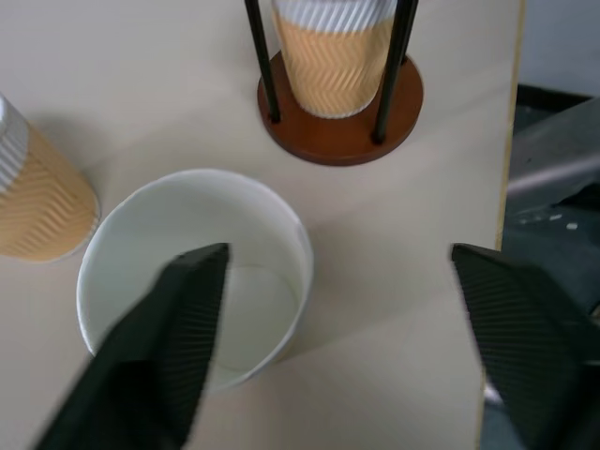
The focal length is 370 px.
Operator: I want to know how far pixel (360, 337) is from the camera. [inches] Round it.
Robot: Around 8 inches
Operator: From where this photo was taken, how far away is pixel (247, 295) (inches)? Round it.
Robot: Around 7 inches
Operator: Determine the distance from pixel (282, 429) to pixel (308, 96). [inches] Round it.
Robot: Around 7 inches
Operator: Pixel (282, 429) and pixel (566, 147): how much farther off is the second one (inches)? Round it.
Robot: Around 7 inches
Operator: Of the two, pixel (308, 96) and pixel (416, 428), which is closest to the camera?
Robot: Pixel (416, 428)
